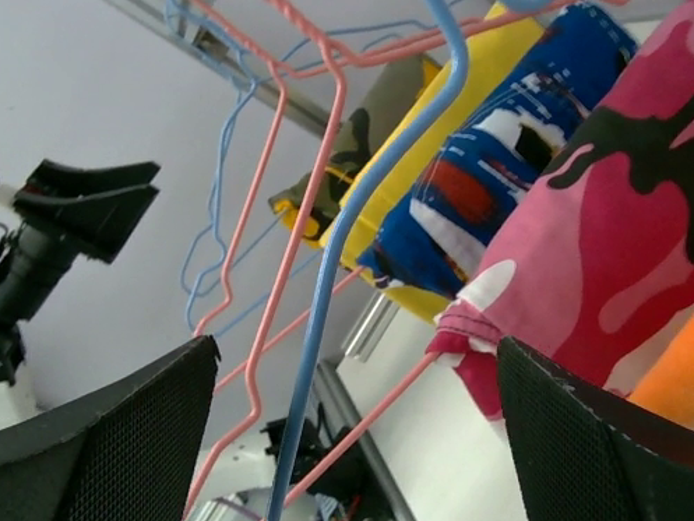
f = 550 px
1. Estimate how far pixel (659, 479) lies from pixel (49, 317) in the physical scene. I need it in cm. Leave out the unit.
96.8
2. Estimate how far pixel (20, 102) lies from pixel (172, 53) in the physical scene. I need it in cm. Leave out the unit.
21.9
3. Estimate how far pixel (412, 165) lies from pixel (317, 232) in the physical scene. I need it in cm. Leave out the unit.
18.5
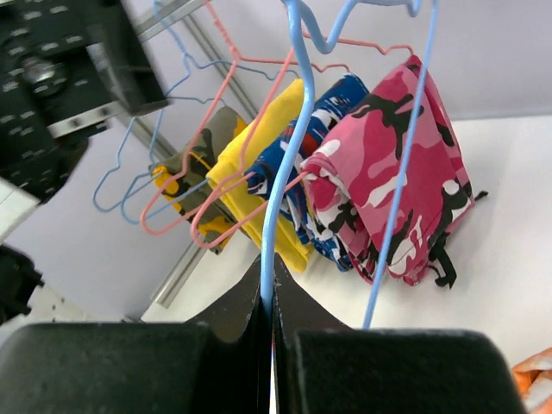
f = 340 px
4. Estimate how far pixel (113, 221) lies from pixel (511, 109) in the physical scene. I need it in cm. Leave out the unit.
93.3
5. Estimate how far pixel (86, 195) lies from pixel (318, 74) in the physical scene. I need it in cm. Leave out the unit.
64.6
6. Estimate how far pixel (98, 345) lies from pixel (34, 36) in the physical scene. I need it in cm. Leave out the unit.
24.4
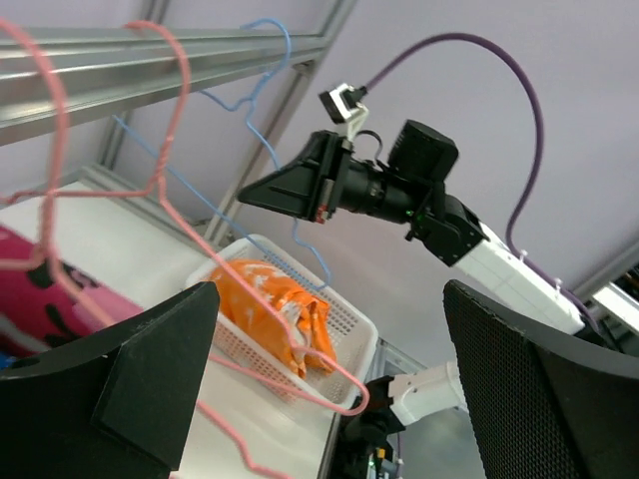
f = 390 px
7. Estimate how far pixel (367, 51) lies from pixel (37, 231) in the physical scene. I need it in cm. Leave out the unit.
68.0
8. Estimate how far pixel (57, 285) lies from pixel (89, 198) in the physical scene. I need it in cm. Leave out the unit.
58.4
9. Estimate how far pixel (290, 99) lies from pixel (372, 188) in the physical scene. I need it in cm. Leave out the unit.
32.5
